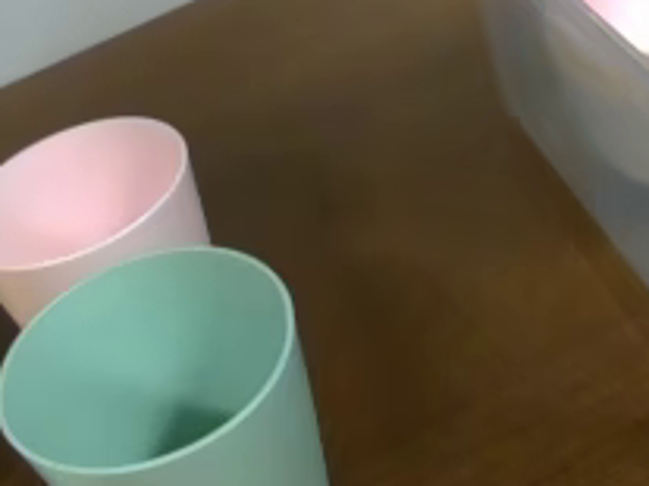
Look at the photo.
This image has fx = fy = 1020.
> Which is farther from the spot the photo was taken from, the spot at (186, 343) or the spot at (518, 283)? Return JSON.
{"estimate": "spot at (518, 283)"}
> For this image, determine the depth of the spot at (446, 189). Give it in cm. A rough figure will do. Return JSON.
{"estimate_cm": 41}
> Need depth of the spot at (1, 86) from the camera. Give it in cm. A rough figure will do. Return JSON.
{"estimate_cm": 60}
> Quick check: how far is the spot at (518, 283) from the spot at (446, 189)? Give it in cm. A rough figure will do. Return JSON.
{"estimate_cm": 7}
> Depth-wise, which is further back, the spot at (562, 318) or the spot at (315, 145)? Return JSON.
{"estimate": "spot at (315, 145)"}
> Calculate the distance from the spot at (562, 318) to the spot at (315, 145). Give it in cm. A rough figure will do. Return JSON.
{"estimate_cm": 16}
